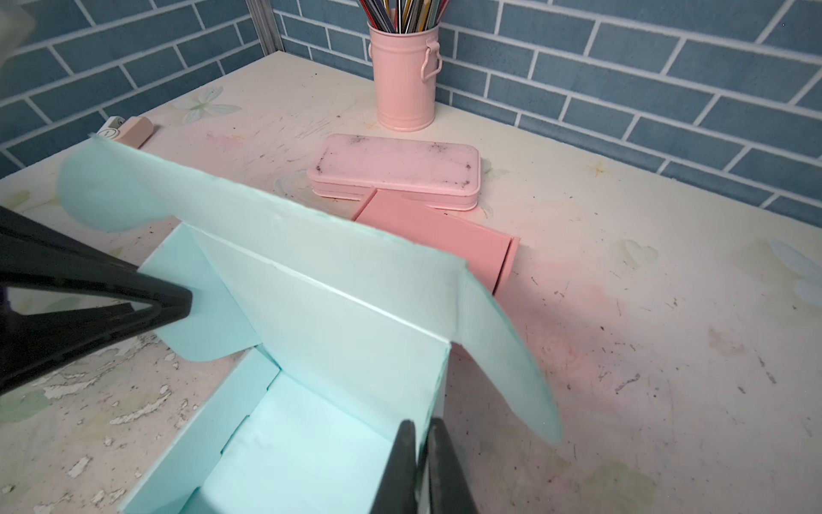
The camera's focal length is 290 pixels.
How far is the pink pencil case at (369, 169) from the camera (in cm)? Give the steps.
True span ≈ 20.2 cm
Edge pixels: (309, 164), (479, 179)
Span in the image = √((479 - 309)² + (179 - 164)²) = 171 px
Depth = focal length · true span / span in the image = 290 · 20.2 / 171 = 34.3 cm
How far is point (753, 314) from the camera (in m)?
0.278
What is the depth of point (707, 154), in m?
0.383
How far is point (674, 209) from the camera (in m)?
0.357
